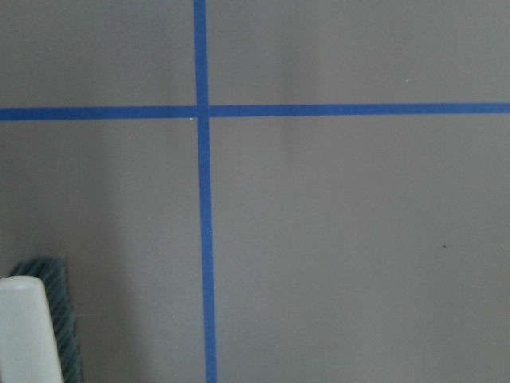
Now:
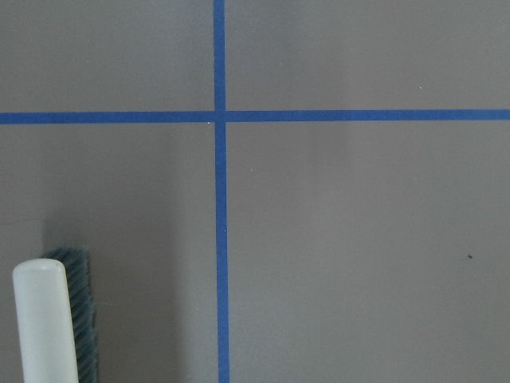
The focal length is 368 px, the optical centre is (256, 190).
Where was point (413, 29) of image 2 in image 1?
[401, 21]
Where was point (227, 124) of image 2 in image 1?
[210, 119]
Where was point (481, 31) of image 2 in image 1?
[466, 24]
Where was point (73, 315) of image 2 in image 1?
[55, 330]
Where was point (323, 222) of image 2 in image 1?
[309, 219]
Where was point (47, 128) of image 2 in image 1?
[8, 126]
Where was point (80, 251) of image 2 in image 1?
[57, 260]
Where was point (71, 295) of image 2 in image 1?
[51, 310]
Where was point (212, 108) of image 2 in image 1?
[194, 103]
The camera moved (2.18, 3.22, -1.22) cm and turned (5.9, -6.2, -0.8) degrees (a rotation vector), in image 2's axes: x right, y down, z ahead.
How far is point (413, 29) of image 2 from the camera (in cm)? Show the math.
Match in image 1: (401, 21)
Lens distortion: small
Corrected for the turn = (401, 21) rotated by (-5.9, 6.2, 0.8) degrees = (444, 60)
Shift in x = 444 - 413 = 31 px
Pixels from centre = 444 - 256 = 188 px
Depth = (focal length × move right - pixels from centre × move ahead) / shift = (368 × 2.18 - 188 × (-1.22)) / 31 = (802.24 - (-229.36)) / 31 = 1031.6 / 31 = 33.3 cm
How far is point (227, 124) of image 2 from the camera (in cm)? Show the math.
Match in image 1: (210, 119)
Lens distortion: small
Corrected for the turn = (210, 119) rotated by (-5.9, 6.2, 0.8) degrees = (251, 158)
Shift in y = 158 - 124 = 34 px
Pixels from centre = 158 - 190 = -32 px
Depth = (focal length × move down - pixels from centre × move ahead) / shift = (368 × 3.22 - (-32) × (-1.22)) / 34 = (1184.96 - 39.04) / 34 = 1145.92 / 34 = 33.7 cm
